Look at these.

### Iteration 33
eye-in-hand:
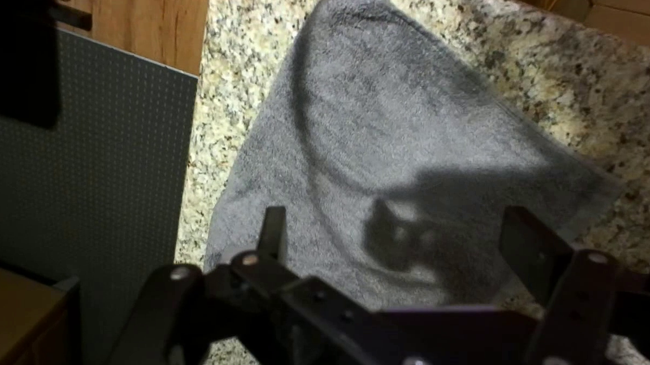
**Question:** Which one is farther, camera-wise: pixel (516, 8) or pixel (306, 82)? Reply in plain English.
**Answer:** Pixel (306, 82) is deeper.


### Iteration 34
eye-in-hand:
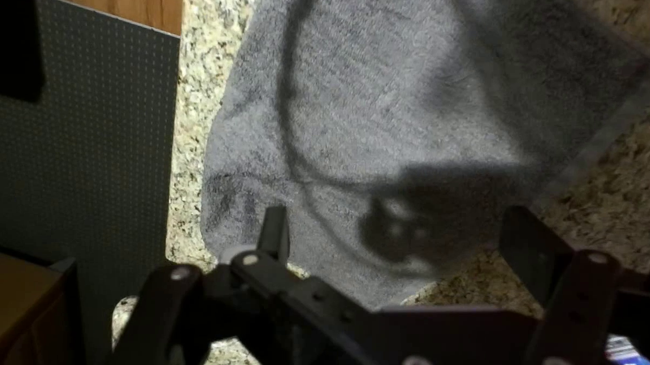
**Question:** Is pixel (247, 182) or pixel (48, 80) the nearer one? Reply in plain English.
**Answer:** Going with pixel (247, 182).

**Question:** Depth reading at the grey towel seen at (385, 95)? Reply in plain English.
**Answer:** The depth is 36.4 cm.

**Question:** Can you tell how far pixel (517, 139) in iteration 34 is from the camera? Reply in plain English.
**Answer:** It's roughly 36.7 cm from the lens.


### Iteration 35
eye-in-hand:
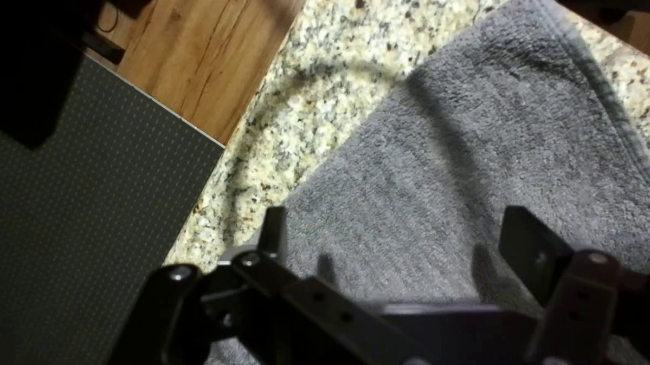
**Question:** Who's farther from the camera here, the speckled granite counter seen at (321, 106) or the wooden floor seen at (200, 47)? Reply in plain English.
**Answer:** The wooden floor is farther.


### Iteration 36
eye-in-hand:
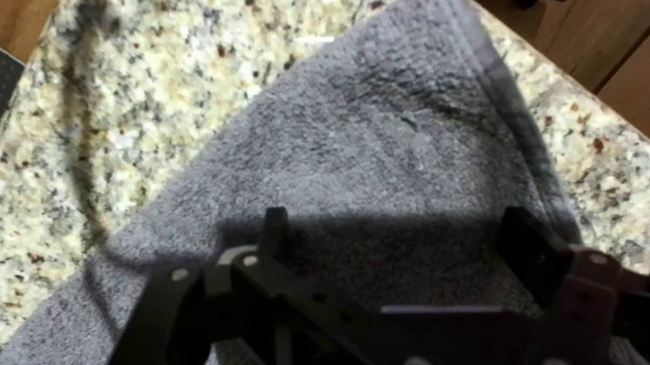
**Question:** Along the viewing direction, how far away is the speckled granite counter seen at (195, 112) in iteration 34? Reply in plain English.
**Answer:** That's 40.6 cm.


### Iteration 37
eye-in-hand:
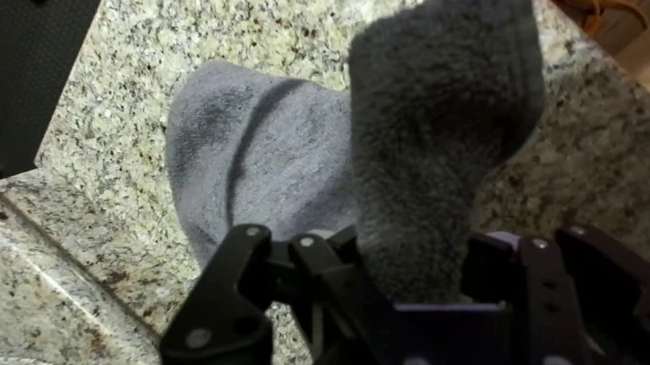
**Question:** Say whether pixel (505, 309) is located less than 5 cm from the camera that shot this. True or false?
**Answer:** False.

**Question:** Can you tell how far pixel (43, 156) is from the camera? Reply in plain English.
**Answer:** Somewhere near 50.6 cm.

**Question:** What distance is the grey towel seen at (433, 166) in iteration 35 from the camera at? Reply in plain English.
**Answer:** Roughly 26.4 cm from the viewpoint.

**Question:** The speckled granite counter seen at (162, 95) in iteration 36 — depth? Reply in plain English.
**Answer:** Close to 16.5 cm.


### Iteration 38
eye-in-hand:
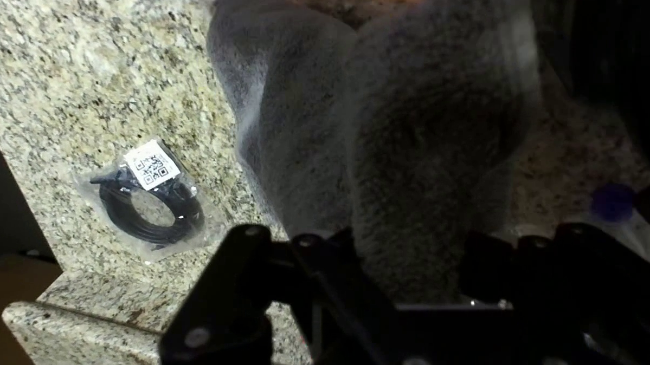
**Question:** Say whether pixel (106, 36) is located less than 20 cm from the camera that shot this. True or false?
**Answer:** False.

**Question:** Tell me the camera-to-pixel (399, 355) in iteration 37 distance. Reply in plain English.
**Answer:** Somewhere near 7.2 cm.

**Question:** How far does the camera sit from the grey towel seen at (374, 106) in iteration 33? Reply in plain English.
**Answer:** Depth: 37.0 cm.

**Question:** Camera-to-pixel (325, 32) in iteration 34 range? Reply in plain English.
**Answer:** Depth: 34.6 cm.

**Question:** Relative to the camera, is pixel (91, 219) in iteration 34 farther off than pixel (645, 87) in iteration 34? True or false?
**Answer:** True.

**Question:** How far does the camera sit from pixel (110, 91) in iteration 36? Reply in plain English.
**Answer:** Roughly 16.6 cm.

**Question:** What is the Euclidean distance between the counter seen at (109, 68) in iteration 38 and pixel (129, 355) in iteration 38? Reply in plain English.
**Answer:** The distance is about 41.5 cm.

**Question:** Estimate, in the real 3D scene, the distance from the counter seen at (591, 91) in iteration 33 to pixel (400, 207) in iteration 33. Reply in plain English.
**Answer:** Roughly 19.4 cm.

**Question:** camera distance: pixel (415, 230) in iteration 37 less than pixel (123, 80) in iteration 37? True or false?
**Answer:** True.

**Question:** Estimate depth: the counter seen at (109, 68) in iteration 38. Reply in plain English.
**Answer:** 43.7 cm, roughly.

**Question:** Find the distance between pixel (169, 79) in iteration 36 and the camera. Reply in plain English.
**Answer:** Pixel (169, 79) in iteration 36 sits about 16.3 cm away.

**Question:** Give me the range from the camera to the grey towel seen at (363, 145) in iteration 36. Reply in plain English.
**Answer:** Its depth is about 15.7 cm.

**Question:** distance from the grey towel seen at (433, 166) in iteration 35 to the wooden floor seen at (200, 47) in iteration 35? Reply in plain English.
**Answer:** 109.9 cm or so.

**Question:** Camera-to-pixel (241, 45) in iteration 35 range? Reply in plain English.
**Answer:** I'd estimate 116.4 cm.

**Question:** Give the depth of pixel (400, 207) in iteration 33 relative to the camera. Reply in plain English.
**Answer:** It's about 41.3 cm away.

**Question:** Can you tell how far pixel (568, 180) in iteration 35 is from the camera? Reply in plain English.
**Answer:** Maybe 24.8 cm.

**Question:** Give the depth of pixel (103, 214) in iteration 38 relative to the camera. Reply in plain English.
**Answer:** 58.2 cm from the camera.

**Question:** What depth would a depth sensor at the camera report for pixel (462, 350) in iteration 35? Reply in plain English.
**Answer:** 8.4 cm or so.

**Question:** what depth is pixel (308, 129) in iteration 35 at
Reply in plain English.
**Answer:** I'd estimate 28.3 cm.

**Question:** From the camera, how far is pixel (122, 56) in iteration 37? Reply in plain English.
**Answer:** Roughly 42.4 cm from the viewpoint.

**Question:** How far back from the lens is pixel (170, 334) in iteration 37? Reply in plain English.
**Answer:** 8.4 cm.

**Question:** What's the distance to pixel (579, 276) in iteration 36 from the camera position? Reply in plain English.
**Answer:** Pixel (579, 276) in iteration 36 sits about 10.3 cm away.

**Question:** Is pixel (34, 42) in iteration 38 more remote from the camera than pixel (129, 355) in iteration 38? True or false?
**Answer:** False.

